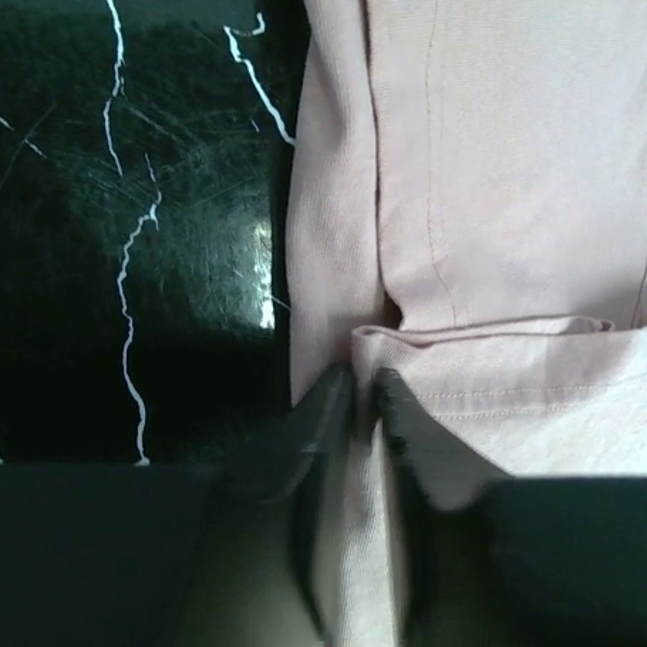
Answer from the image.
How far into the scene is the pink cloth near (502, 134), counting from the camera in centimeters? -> 17.4 cm
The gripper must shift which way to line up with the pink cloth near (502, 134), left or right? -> right
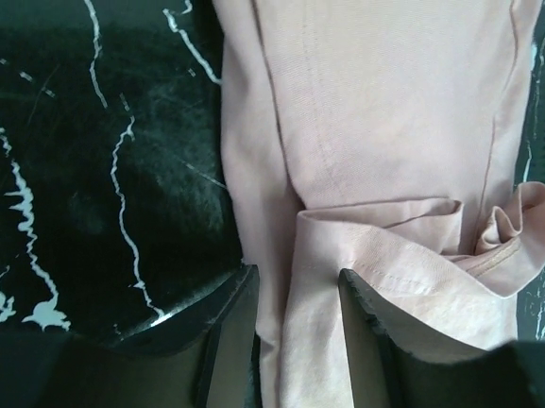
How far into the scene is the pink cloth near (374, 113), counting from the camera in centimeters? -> 17.5 cm
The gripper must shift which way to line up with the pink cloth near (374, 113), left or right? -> right
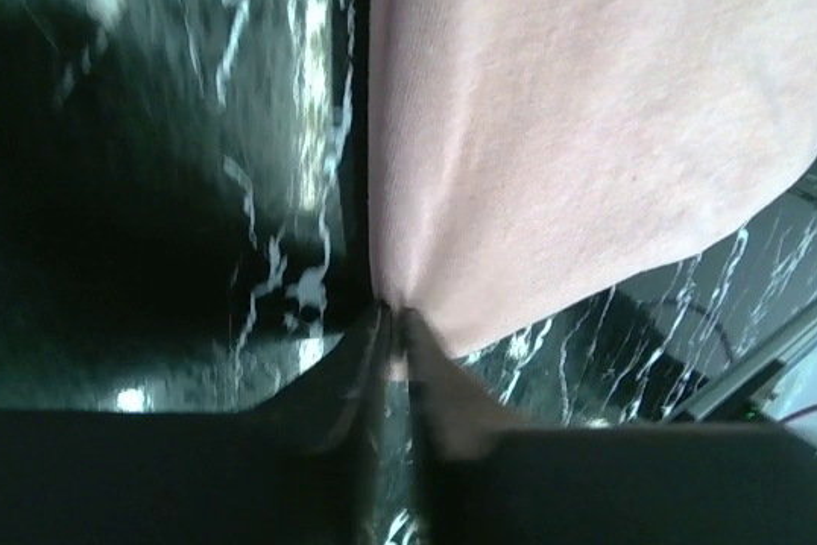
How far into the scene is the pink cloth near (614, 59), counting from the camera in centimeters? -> 15.7 cm
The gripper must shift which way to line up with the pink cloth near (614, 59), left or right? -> right
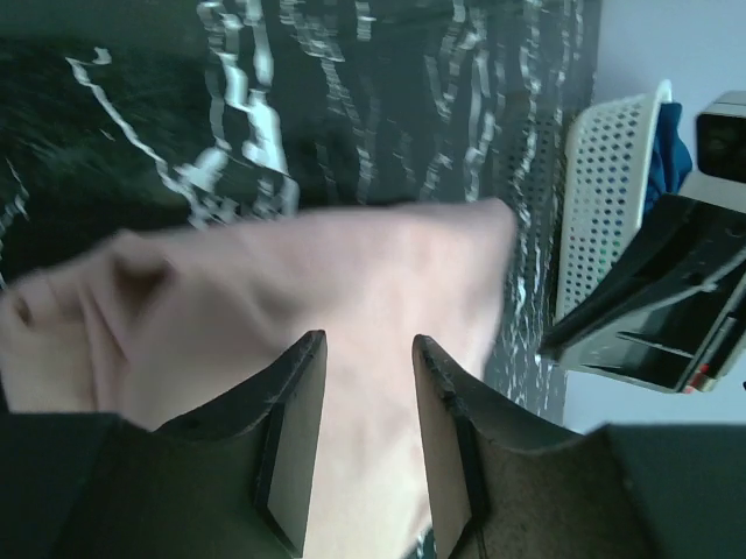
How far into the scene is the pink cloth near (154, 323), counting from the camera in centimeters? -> 13.8 cm
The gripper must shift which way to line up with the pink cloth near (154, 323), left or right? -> left
